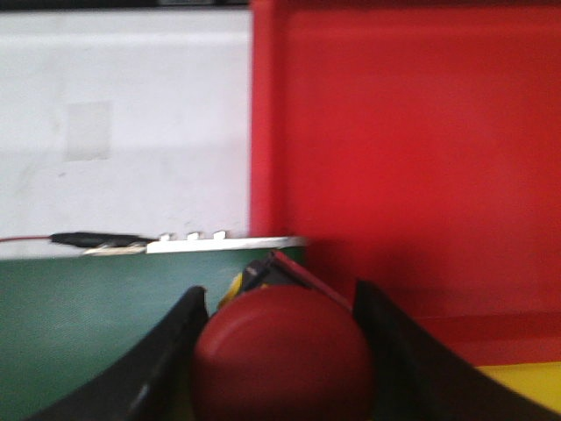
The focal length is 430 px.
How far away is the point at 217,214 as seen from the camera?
11.33 inches

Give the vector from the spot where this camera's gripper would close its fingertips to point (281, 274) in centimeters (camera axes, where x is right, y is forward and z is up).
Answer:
(-0.2, 1.4, 0.9)

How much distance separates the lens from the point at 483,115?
0.296m

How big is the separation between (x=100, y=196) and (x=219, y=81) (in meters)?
0.113

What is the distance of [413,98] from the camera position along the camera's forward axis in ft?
0.980

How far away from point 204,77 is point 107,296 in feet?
0.540

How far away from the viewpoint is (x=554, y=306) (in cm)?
27.0

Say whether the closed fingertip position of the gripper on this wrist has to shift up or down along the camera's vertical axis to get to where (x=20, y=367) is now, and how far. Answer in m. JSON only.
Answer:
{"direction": "down", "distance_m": 0.048}

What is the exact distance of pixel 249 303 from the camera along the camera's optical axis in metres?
0.091

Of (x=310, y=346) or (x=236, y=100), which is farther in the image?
(x=236, y=100)

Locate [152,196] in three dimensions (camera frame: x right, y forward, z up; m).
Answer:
(-0.083, 0.289, 0.002)

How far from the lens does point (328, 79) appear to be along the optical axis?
0.302 m

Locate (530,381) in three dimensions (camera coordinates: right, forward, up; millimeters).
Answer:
(152, 261, -108)

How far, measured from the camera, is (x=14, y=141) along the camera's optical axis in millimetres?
296

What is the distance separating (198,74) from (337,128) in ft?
0.343

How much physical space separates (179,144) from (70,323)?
13.3cm

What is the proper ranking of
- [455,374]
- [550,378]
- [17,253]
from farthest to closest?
1. [17,253]
2. [550,378]
3. [455,374]

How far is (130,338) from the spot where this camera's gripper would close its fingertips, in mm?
124

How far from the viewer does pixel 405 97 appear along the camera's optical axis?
0.299m

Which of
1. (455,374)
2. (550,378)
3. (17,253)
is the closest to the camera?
(455,374)

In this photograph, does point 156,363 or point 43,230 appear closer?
point 156,363

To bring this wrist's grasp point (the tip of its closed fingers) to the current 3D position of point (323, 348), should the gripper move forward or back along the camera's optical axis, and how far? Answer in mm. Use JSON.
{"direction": "back", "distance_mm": 30}

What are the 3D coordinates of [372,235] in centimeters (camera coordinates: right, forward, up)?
(6.2, 28.2, -2.3)

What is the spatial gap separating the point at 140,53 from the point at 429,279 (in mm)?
249

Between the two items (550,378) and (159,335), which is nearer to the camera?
(159,335)

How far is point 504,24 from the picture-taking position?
12.05 inches

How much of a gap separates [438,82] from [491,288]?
14.1 centimetres
